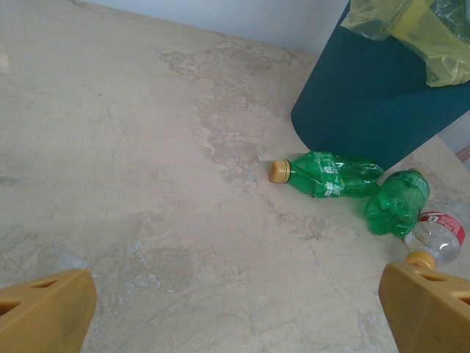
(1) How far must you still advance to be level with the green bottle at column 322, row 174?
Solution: about 0.271 metres
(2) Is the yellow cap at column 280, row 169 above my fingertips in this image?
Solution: yes
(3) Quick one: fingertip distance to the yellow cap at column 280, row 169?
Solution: about 0.286 metres
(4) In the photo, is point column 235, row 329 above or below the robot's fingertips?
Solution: below
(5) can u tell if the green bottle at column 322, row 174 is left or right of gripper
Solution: right
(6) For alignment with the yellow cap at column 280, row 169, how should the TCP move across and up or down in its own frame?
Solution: 0.059 metres to the right, then 0.085 metres down
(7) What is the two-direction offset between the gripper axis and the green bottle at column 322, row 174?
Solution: 0.116 metres to the right, then 0.093 metres down
